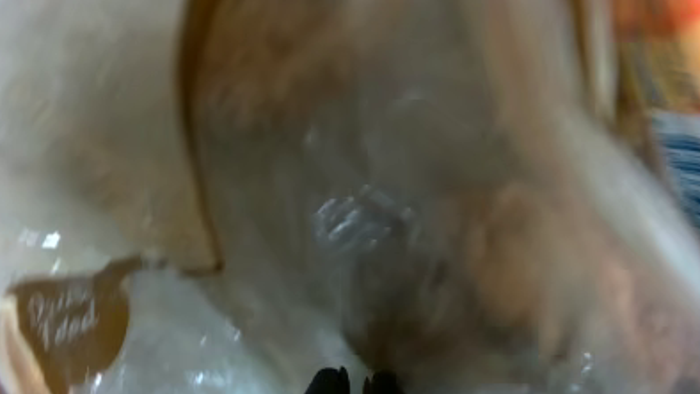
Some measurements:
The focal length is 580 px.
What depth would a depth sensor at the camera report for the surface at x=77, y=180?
Approximately 10.4 centimeters
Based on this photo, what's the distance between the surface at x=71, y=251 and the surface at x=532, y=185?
Approximately 8.4 centimeters
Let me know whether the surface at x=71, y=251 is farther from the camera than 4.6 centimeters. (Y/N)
Y
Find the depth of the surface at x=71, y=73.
Approximately 9.9 centimeters
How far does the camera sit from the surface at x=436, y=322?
Approximately 10.6 centimeters
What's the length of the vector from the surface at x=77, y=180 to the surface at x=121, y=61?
Approximately 2.3 centimeters
